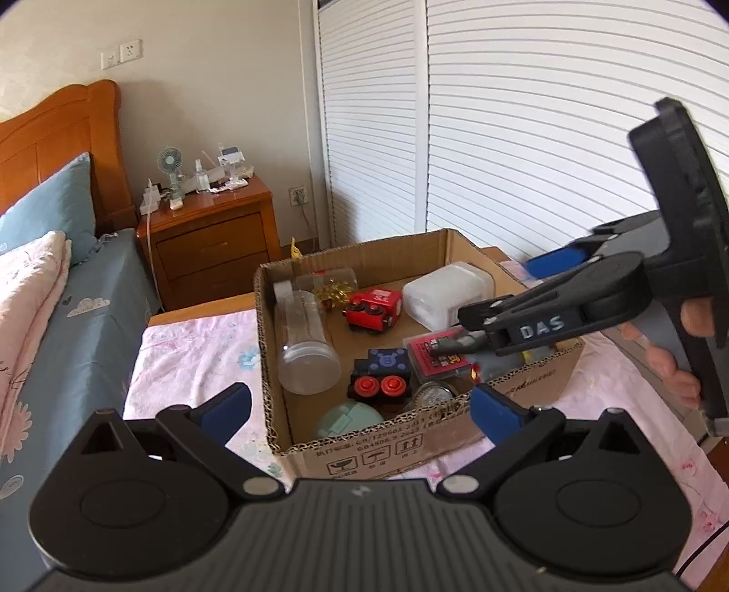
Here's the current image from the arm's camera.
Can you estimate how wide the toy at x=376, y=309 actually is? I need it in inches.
roughly 2.3 in
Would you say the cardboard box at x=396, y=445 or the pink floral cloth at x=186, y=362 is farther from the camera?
the pink floral cloth
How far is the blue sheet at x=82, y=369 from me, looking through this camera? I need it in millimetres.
roughly 466 mm
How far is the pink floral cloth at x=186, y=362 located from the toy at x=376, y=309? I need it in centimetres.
roughly 23.0 cm
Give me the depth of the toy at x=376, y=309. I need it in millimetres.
roughly 347 mm
